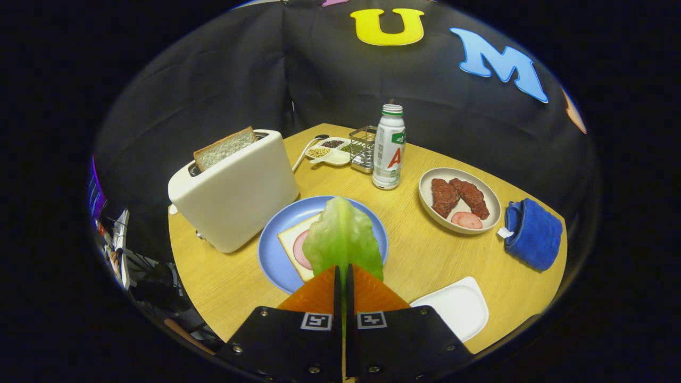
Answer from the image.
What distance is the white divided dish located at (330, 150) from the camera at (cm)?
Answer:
Roughly 51.4 cm.
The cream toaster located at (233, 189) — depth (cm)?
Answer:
Somewhere near 22.7 cm.
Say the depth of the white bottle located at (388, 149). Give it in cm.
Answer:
Estimated at 31.4 cm.
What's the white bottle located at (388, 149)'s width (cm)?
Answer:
I'd estimate 5.7 cm.
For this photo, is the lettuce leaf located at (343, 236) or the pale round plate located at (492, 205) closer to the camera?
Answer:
The lettuce leaf is in front.
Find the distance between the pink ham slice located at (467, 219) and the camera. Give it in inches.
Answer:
About 11.4 in.
